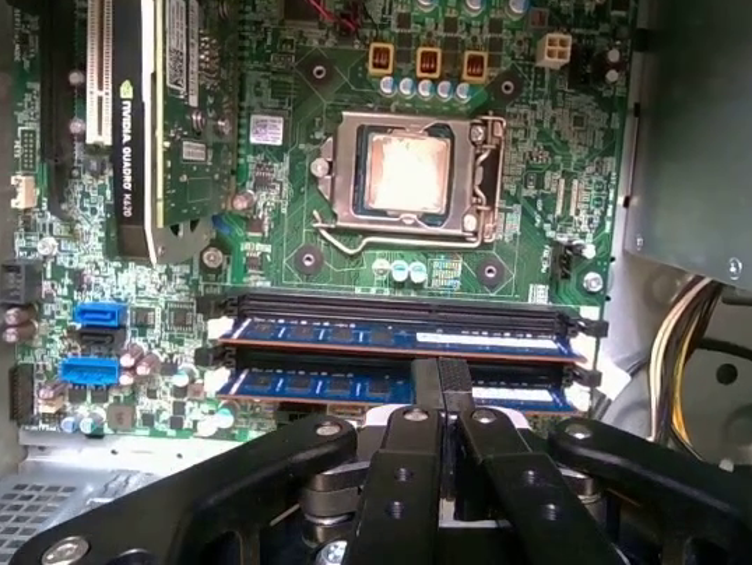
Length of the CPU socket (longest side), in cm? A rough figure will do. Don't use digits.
Seven centimetres.
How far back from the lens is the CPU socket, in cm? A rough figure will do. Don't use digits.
Twenty-two centimetres.
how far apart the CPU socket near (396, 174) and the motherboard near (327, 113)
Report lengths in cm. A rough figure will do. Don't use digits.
Four centimetres.
